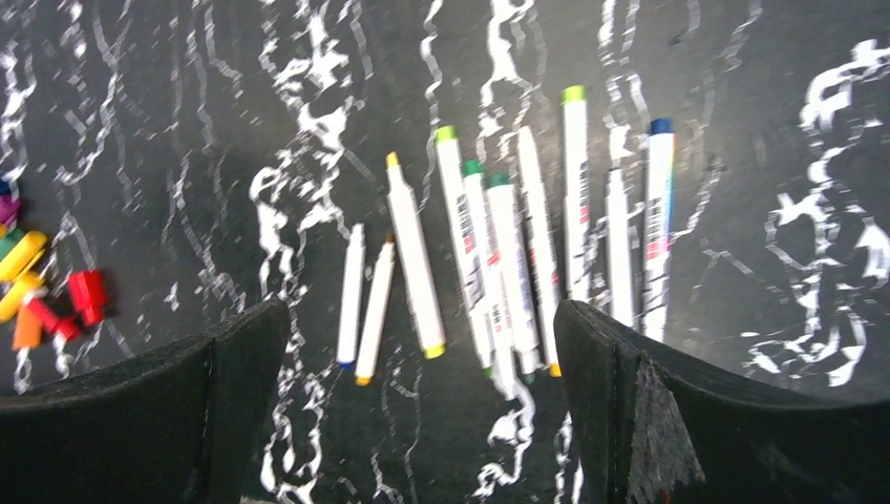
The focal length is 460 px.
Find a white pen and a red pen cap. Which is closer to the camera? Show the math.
White pen: at (403, 205), depth: about 24.4 cm
Red pen cap: at (84, 280), depth: about 28.9 cm
Comparison: 24.4 < 28.9
Answer: white pen
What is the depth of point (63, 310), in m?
0.302
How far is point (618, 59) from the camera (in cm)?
22.1
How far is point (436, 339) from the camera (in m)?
0.247
